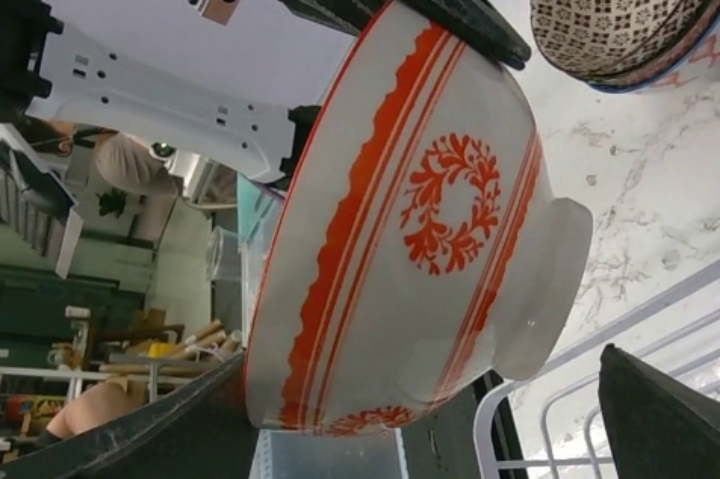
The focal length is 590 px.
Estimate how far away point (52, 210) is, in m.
0.804
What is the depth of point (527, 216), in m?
0.126
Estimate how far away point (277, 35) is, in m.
0.810
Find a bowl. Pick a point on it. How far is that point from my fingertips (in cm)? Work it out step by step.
Where the fingertips would meet: at (431, 366), depth ~ 14.9 cm
Bowl: at (427, 263), depth ~ 11.0 cm
Forward = object depth - fingertip depth = 11.0 - 14.9 = -3.9 cm
Right of the fingertips ~ 0.0 cm
Down from the fingertips ~ -2.4 cm
Total distance = sqrt(forward**2 + right**2 + down**2) = sqrt((-3.9)**2 + 0.0**2 + (-2.4)**2) = 4.6 cm
